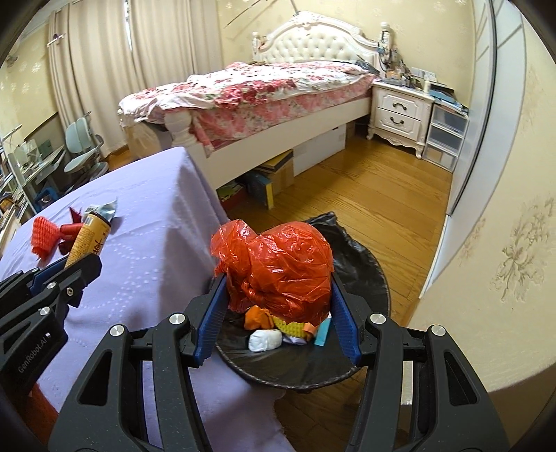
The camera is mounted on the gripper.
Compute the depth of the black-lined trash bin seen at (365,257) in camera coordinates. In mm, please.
320 mm
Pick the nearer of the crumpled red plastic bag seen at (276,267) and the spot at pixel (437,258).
the crumpled red plastic bag seen at (276,267)
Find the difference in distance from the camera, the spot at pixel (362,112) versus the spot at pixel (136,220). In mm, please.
1281 mm
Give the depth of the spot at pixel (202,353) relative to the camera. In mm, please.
64 mm
